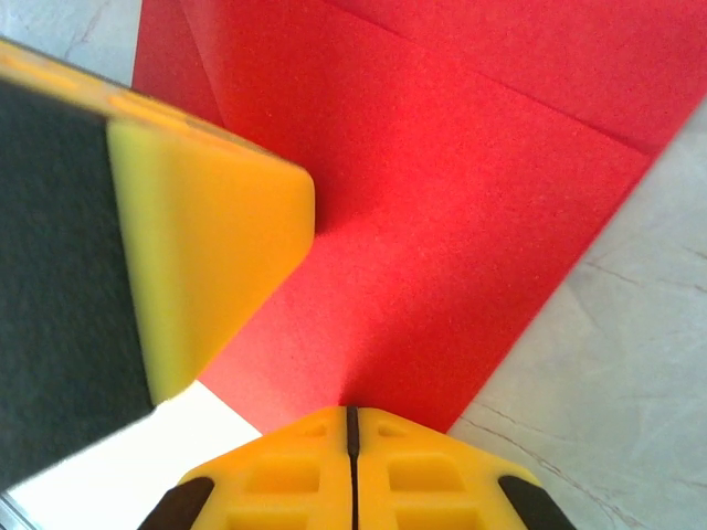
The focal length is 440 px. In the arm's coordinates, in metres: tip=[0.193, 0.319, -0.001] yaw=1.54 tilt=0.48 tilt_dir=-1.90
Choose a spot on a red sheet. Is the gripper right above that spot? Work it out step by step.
Red sheet: at (465, 192)
Where the gripper would land: (355, 430)
Offset right in the picture ≈ 0.020 m
Offset up in the picture ≈ 0.052 m
Picture right, in the arm's axes = (cos(yaw), sin(yaw)) = (cos(1.54), sin(1.54)) = (0.031, 1.000)
Picture up, in the arm's axes = (-sin(yaw), cos(yaw)) = (-1.000, 0.031)
Move = offset right × picture right + offset up × picture up = 0.020 × (0.031, 1.000) + 0.052 × (-1.000, 0.031) = (-0.051, 0.022) m
New position = tip + move = (0.193, 0.319) + (-0.051, 0.022) = (0.142, 0.341) m
Length of the move = √((-0.051)² + 0.022²) = 0.056 m
Lined up (within 0.02 m)? 0.056 ≥ 0.02, so no
